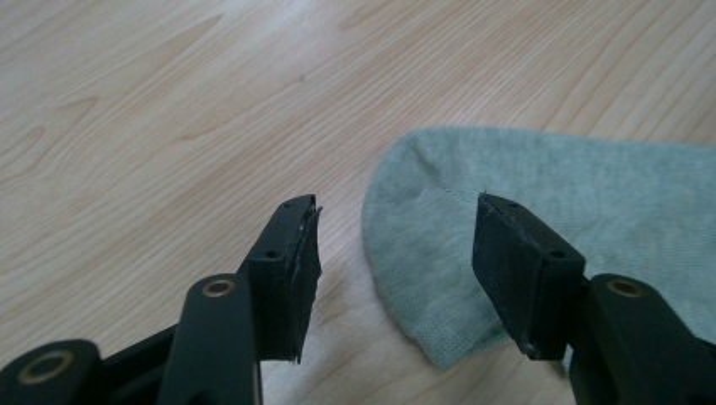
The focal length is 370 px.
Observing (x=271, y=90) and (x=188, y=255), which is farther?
(x=271, y=90)

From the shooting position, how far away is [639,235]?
0.13 metres

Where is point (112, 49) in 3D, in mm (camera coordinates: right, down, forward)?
(-121, -75, 178)

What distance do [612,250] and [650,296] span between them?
0.239ft

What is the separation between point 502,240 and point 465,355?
49 millimetres

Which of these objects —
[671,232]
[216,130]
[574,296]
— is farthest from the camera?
[216,130]

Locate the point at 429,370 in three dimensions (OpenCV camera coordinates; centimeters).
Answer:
(2.2, 5.2, 11.4)

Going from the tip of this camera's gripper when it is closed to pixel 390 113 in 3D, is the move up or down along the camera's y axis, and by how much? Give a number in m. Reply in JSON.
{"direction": "up", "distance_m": 0.045}

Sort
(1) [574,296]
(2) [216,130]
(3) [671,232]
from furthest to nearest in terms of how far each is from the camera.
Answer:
(2) [216,130]
(3) [671,232]
(1) [574,296]

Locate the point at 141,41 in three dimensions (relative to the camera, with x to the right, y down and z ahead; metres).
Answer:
(-0.107, -0.080, 0.179)

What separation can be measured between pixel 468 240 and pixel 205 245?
9.5 cm

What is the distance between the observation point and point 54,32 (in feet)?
0.61

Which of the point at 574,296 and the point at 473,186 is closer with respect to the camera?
the point at 574,296

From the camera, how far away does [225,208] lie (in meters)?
0.14

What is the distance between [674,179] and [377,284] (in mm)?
117

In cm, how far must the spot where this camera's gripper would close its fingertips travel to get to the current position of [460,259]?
3.1

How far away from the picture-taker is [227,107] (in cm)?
16.0

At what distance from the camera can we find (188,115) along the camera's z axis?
0.522 feet

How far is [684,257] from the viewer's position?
4.86 inches

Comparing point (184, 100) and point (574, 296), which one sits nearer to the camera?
point (574, 296)

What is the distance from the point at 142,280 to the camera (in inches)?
5.13

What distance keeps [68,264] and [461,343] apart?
5.62 inches

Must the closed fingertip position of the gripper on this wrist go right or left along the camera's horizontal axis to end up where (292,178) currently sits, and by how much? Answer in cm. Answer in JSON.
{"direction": "left", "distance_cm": 3.5}

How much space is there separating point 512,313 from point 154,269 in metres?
0.12

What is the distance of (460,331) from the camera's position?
0.382 feet

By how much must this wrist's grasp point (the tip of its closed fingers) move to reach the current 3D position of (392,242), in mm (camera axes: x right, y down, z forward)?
(3, 6, 16)

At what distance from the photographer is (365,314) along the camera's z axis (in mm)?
121
